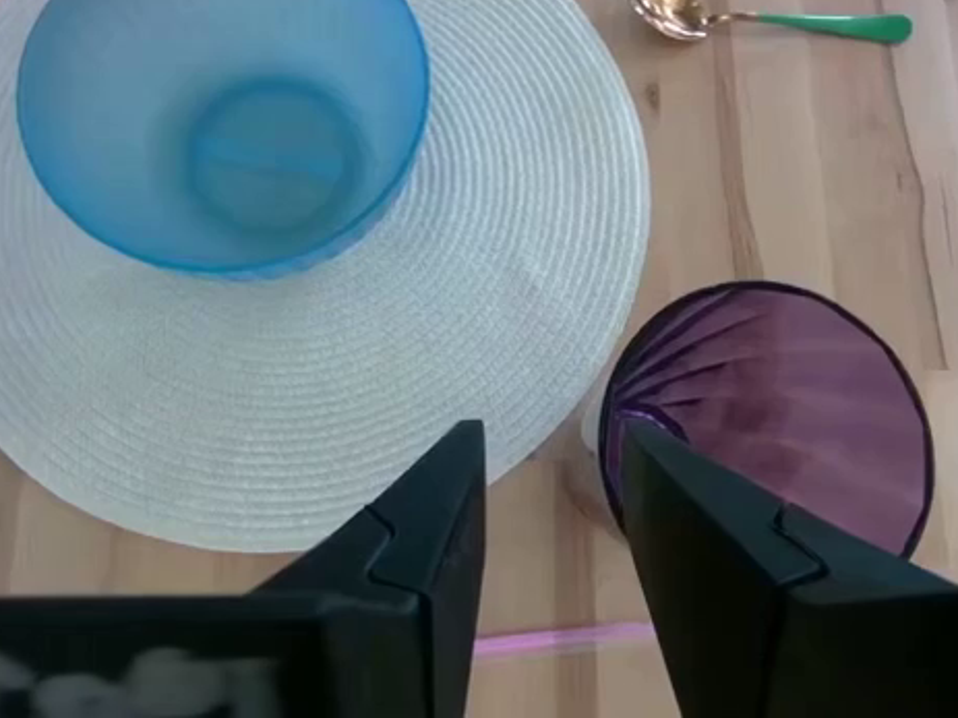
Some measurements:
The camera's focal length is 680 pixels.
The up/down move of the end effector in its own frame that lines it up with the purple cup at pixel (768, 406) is 0.032 m down.
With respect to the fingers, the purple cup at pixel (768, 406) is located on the right.
